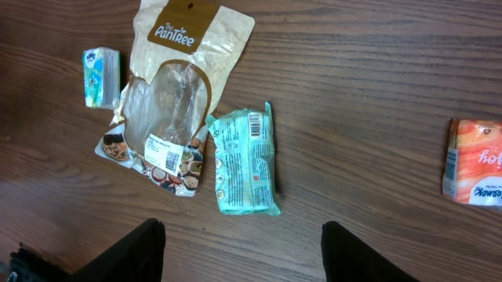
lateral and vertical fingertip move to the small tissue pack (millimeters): left by 183, up by 13
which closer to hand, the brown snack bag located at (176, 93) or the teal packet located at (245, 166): teal packet
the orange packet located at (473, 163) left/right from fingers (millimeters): right by 191
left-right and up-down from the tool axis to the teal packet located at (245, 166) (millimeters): left by 5, down by 76
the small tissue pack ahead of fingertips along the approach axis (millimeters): 243
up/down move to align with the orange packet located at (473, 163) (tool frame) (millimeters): down by 37
